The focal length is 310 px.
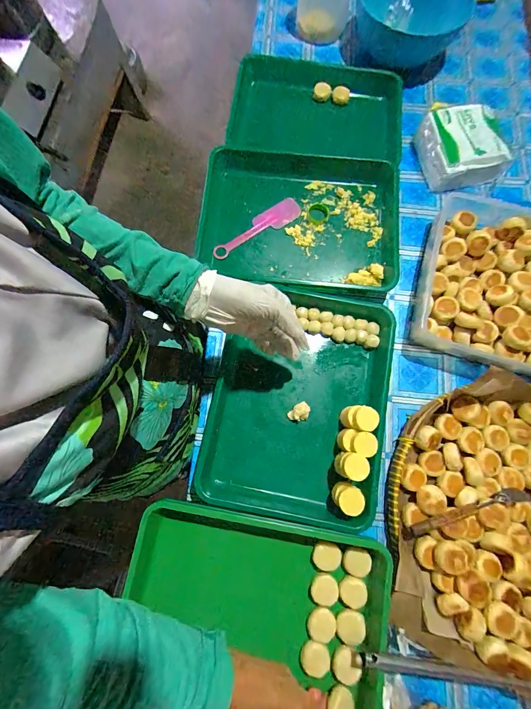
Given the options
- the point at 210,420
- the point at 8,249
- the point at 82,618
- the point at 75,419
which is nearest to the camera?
the point at 8,249

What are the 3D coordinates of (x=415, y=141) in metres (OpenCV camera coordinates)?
(0.314, -0.445, 0.638)

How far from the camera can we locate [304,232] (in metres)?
0.581

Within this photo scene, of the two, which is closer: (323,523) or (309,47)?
(323,523)

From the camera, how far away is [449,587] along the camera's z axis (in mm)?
443

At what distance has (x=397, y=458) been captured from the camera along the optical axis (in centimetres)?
47.9

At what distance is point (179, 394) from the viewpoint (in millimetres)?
369

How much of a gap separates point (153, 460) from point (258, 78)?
2.691ft

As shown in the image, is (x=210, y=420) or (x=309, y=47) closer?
(x=210, y=420)

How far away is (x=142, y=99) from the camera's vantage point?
1.384 metres

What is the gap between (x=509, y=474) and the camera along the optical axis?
48.0 centimetres

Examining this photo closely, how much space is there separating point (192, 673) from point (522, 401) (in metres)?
0.592

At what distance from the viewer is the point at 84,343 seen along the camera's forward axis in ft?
0.651

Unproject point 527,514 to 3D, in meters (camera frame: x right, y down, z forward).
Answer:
(0.393, 0.240, 0.459)

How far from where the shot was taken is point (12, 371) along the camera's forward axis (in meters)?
0.154

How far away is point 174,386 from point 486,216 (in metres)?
0.620

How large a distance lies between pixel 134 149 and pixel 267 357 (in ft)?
5.263

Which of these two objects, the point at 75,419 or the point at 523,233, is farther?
the point at 523,233

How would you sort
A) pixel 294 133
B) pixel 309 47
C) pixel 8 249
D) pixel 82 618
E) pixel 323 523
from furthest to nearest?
1. pixel 294 133
2. pixel 309 47
3. pixel 323 523
4. pixel 82 618
5. pixel 8 249

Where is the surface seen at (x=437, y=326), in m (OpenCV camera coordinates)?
(0.291, -0.047, 0.518)

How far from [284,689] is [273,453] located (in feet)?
0.886

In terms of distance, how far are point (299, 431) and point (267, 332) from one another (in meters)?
0.192

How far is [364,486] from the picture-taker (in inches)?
18.29
